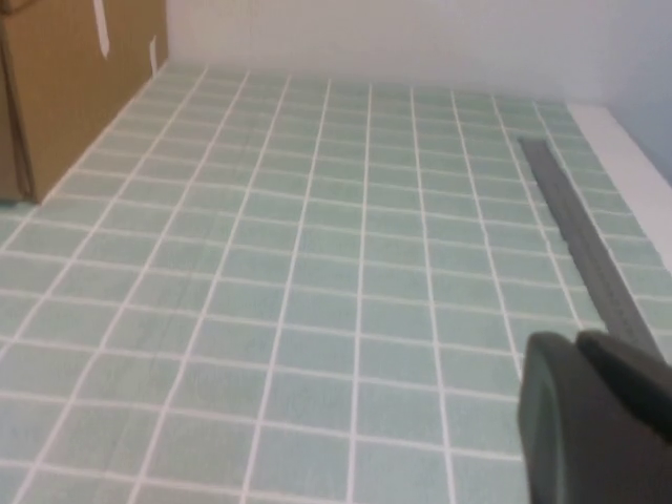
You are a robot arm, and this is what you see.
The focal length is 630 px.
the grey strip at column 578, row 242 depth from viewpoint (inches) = 19.9
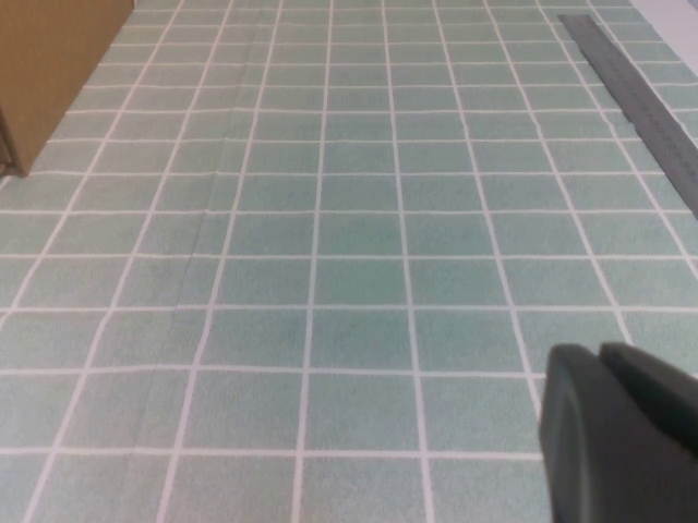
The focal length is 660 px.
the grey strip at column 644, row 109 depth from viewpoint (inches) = 18.0
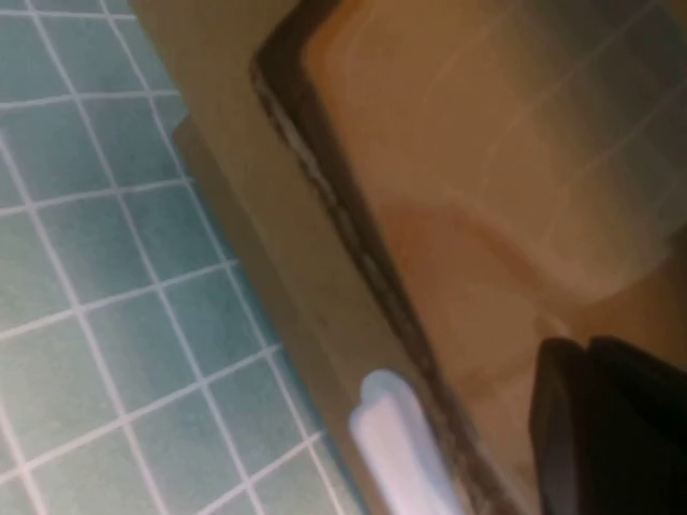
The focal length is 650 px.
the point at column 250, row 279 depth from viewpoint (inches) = 13.3
